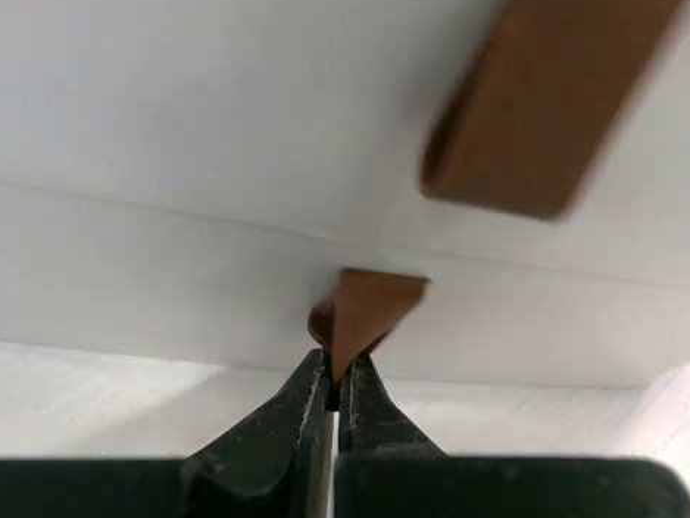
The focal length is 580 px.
Find the lowest brown drawer handle. Give the pixel, then the depth in metres.
[370, 311], 0.13 m
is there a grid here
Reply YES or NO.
NO.
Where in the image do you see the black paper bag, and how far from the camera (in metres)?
Not in frame.
